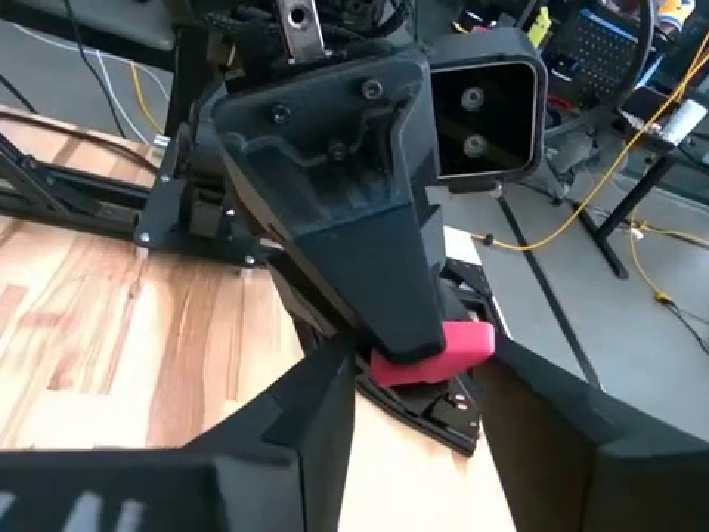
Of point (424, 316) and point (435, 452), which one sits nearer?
point (424, 316)

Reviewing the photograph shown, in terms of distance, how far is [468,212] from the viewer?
2.72 metres

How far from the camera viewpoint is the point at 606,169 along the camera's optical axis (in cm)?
289.5

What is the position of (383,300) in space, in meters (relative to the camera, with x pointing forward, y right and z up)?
(0.113, 0.007, -0.008)

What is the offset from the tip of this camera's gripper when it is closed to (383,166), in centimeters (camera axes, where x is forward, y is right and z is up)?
(2.2, -0.8, 4.6)

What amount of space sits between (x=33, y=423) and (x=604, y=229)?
3.37 metres

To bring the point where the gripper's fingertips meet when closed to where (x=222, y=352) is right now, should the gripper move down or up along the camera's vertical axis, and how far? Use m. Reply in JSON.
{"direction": "down", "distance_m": 0.062}

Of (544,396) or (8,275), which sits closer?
(544,396)

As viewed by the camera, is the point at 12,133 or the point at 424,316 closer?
the point at 424,316

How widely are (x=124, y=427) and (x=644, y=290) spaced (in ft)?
10.45

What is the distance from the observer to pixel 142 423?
382 mm

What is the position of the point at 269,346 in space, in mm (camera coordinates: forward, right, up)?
(481, -84, -80)

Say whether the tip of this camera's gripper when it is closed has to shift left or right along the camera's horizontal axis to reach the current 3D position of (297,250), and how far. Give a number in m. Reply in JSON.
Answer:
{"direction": "left", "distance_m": 0.030}

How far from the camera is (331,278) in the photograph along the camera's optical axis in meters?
0.12

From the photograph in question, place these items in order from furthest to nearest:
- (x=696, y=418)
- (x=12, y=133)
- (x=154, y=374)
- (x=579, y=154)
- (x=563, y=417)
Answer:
(x=579, y=154)
(x=696, y=418)
(x=12, y=133)
(x=154, y=374)
(x=563, y=417)

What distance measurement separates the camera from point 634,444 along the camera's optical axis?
57 mm

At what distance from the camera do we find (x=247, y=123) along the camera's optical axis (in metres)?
0.14

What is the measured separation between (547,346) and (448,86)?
2139 mm

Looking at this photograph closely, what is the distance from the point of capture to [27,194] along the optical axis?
0.46m

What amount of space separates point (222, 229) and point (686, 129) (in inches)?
106.83

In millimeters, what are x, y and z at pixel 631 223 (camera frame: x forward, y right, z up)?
(3511, 2086, 318)

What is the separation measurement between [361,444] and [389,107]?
367 mm

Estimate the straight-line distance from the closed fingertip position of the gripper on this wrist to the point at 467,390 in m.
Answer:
0.35

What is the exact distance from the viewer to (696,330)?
9.073 feet

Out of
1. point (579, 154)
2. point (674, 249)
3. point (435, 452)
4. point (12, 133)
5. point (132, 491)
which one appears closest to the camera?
point (132, 491)

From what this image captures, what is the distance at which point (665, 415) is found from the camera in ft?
6.75

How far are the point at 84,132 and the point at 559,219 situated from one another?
10.011ft
